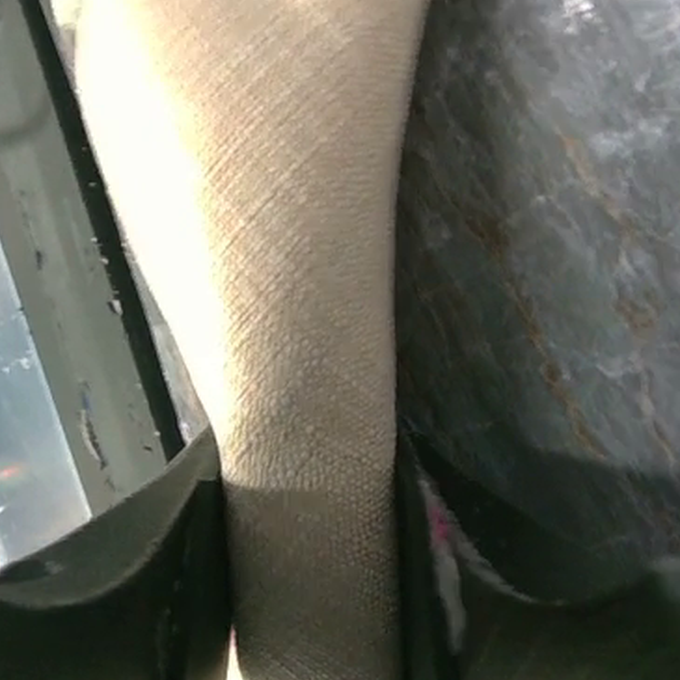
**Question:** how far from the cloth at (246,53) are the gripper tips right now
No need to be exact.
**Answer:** 8 cm.

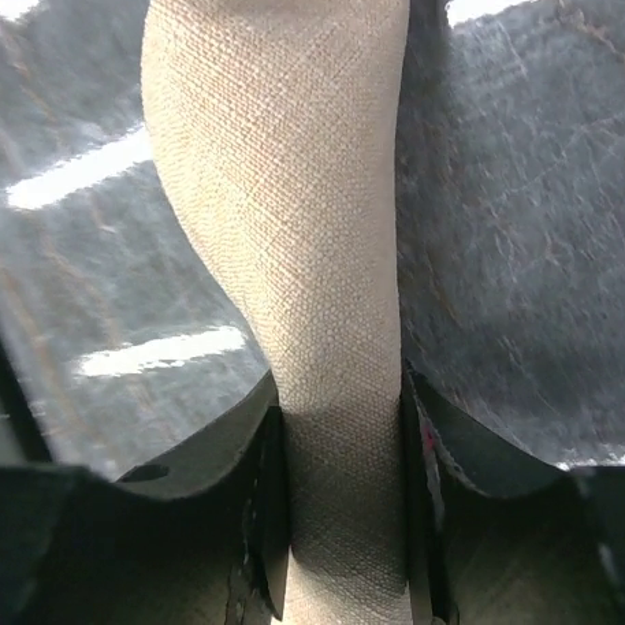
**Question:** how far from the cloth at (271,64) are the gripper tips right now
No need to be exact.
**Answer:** 8 cm.

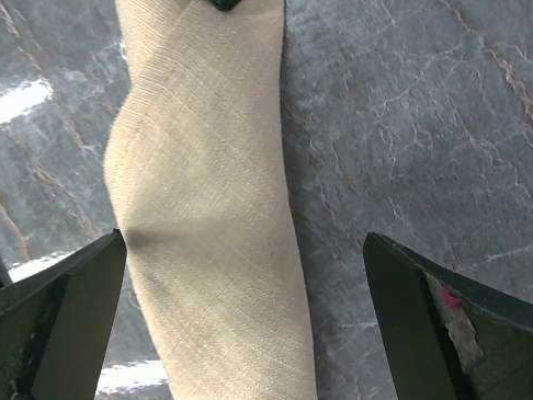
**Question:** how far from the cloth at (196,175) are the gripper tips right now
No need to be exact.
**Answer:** 3 cm.

